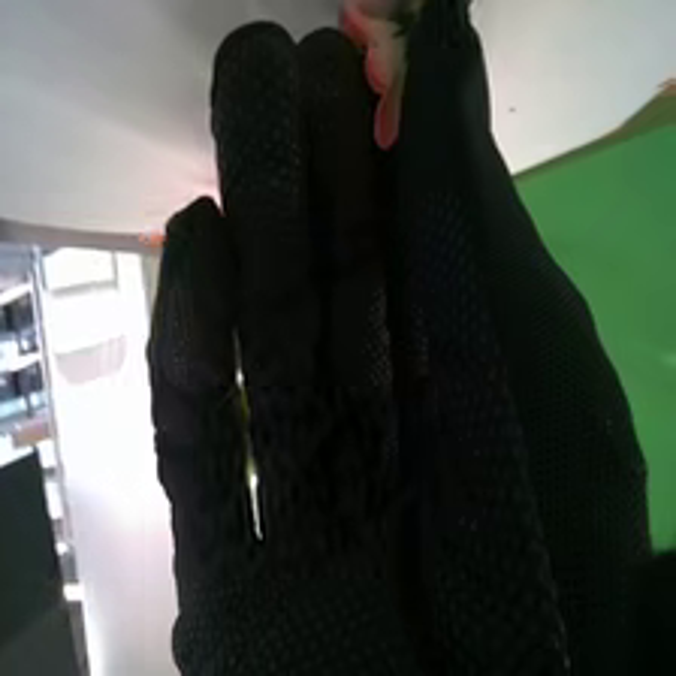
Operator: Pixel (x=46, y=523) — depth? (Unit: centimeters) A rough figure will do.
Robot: 58 centimeters
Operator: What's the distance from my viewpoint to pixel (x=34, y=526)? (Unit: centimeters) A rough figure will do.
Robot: 57 centimeters
